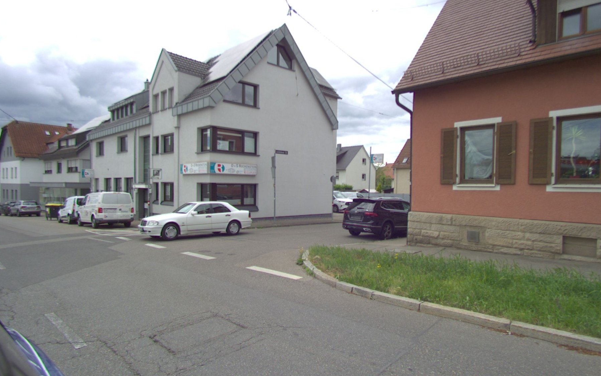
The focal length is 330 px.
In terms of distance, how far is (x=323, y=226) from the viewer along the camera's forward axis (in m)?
18.5

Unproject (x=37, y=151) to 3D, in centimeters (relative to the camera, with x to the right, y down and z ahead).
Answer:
(-3906, -519, 4921)

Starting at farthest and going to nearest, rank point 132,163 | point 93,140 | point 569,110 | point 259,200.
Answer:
point 93,140 → point 132,163 → point 259,200 → point 569,110

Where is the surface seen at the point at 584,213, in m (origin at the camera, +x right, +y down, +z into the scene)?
(6.16, 0.53, 7.20)

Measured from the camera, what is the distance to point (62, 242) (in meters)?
11.0

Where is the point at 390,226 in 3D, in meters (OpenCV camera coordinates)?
(3.58, 1.49, 13.20)

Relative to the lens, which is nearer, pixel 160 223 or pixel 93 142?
pixel 160 223

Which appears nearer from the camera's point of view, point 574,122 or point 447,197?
point 574,122

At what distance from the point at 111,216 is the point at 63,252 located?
957cm

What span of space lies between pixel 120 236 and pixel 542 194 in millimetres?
13756

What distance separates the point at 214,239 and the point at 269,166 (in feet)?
30.7

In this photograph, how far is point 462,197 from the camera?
8.95 m

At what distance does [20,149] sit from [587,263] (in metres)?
62.1

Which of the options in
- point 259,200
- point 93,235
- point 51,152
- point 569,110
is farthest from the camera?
point 51,152

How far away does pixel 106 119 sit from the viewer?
31454 mm

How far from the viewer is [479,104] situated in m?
8.66

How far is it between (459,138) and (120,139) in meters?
26.7

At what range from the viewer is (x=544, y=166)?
7.59 metres

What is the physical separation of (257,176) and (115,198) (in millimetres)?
7819

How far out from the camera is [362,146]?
57.6m

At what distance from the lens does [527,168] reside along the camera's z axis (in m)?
7.91

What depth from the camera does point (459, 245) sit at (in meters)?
8.94

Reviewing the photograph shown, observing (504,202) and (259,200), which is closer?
(504,202)
